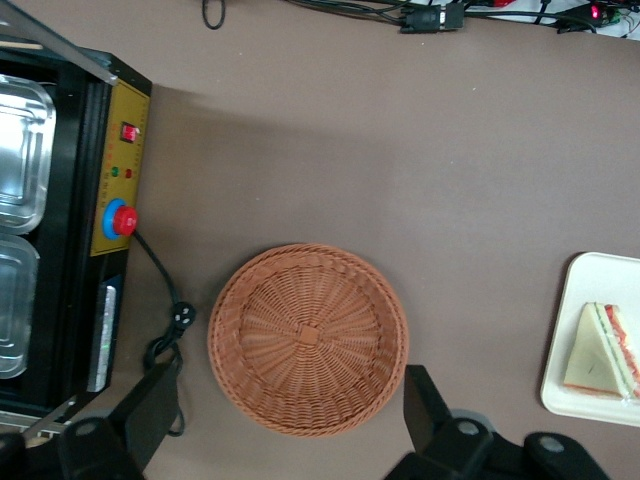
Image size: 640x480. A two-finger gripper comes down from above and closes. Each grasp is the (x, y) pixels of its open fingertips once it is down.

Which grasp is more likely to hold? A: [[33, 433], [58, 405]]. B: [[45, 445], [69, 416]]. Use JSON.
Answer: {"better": "A", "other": "slips"}

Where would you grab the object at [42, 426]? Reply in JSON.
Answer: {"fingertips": [[33, 437], [59, 403]]}

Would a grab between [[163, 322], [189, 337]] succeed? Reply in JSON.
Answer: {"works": true}

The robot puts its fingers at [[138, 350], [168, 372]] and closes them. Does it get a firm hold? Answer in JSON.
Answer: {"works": false, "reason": "off_balance"}

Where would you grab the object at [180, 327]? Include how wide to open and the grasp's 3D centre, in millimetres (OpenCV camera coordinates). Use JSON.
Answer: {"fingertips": [[167, 323], [185, 336]], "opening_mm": 35, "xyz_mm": [-234, 136, 619]}

